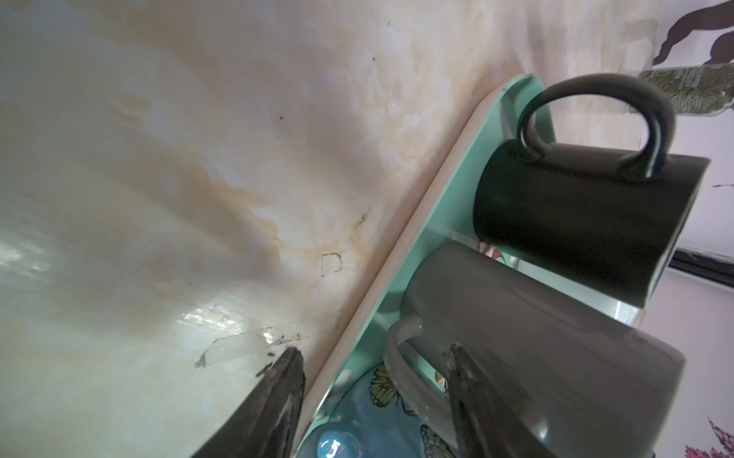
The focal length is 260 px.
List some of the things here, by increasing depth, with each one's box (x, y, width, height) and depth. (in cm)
- gray mug: [383, 242, 302, 216]; 10.6 cm
- black mug: [473, 74, 237, 234]; 13.7 cm

